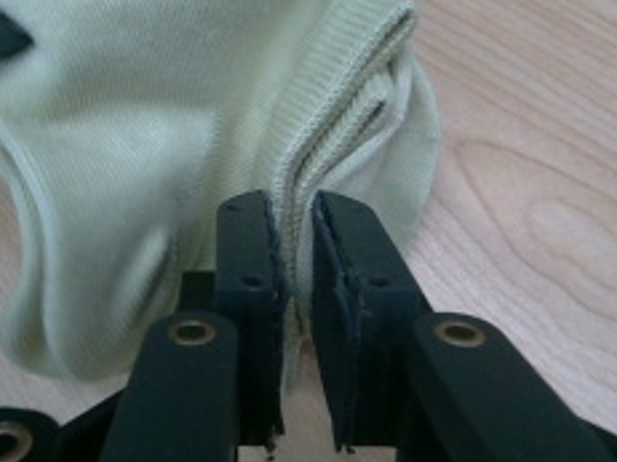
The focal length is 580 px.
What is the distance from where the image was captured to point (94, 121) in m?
0.078

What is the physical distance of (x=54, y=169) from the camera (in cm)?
8.5

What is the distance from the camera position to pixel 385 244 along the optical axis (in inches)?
3.24

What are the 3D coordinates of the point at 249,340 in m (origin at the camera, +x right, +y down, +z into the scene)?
(-0.008, 0.014, 0.074)

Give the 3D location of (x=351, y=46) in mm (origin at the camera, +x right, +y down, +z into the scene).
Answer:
(6, -29, 90)

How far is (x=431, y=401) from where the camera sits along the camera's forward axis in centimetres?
6.4

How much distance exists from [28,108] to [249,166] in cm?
3.6

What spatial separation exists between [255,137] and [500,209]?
0.060 m

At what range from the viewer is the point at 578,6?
5.49 inches

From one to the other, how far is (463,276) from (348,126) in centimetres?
4.9

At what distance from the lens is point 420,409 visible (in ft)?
0.232

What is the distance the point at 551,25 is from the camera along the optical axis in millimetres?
139

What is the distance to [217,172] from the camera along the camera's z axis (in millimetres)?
95

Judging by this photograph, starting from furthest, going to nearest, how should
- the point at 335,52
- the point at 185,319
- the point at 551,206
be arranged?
the point at 551,206, the point at 335,52, the point at 185,319

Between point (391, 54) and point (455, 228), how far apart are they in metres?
0.048

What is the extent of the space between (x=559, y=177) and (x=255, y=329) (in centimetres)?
8.5

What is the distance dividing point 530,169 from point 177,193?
79 millimetres

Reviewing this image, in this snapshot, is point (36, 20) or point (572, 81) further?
point (572, 81)

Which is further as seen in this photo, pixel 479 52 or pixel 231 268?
pixel 479 52

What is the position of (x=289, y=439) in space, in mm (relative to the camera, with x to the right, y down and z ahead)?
(-4, 42, 119)

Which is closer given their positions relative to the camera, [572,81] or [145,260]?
[145,260]

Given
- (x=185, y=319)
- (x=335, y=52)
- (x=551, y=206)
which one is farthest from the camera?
(x=551, y=206)

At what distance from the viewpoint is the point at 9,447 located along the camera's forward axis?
0.174 ft
